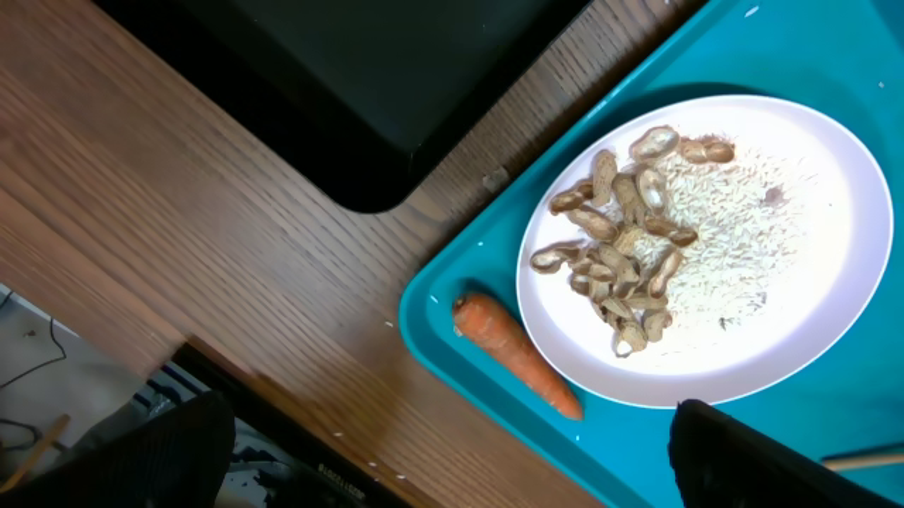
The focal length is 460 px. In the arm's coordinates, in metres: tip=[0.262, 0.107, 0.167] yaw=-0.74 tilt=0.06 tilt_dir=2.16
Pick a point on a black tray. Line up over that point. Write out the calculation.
Black tray: pixel (308, 65)
Where the gripper would land: (472, 181)
Error right in the image: about -0.084 m
Error up in the image: about 0.059 m
Image right, in the arm's axes = (cos(yaw), sin(yaw)) = (cos(-0.74), sin(-0.74)) = (0.738, -0.674)
Image up, in the arm's axes = (-sin(yaw), cos(yaw)) = (0.674, 0.738)
Move = error right * image right + error up * image up = -0.084 * (0.738, -0.674) + 0.059 * (0.674, 0.738) = (-0.022, 0.100) m
Target = tip + move = (0.262, 0.107) + (-0.022, 0.100) = (0.240, 0.207) m
Length of the move = sqrt((-0.022)^2 + 0.100^2) = 0.102 m
Lined up before the move (within 0.02 m)? 0.102 >= 0.02, so no
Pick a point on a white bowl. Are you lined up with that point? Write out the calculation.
White bowl: pixel (714, 374)
Where the gripper would land: (472, 181)
Error right in the image: about 0.153 m
Error up in the image: about -0.115 m
Image right, in the arm's axes = (cos(yaw), sin(yaw)) = (cos(-0.74), sin(-0.74)) = (0.738, -0.674)
Image up, in the arm's axes = (-sin(yaw), cos(yaw)) = (0.674, 0.738)
Move = error right * image right + error up * image up = 0.153 * (0.738, -0.674) + (-0.115) * (0.674, 0.738) = (0.035, -0.188) m
Target = tip + move = (0.262, 0.107) + (0.035, -0.188) = (0.297, -0.081) m
Length of the move = sqrt(0.035^2 + (-0.188)^2) = 0.191 m
Lined up (within 0.02 m)? 0.191 >= 0.02, so no
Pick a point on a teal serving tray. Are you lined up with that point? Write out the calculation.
Teal serving tray: pixel (811, 51)
Where the gripper would land: (472, 181)
Error right in the image: about 0.155 m
Error up in the image: about 0.067 m
Image right, in the arm's axes = (cos(yaw), sin(yaw)) = (cos(-0.74), sin(-0.74)) = (0.738, -0.674)
Image up, in the arm's axes = (-sin(yaw), cos(yaw)) = (0.674, 0.738)
Move = error right * image right + error up * image up = 0.155 * (0.738, -0.674) + 0.067 * (0.674, 0.738) = (0.160, -0.055) m
Target = tip + move = (0.262, 0.107) + (0.160, -0.055) = (0.422, 0.052) m
Length of the move = sqrt(0.160^2 + (-0.055)^2) = 0.169 m
Lined up (within 0.02 m)? 0.169 >= 0.02, so no
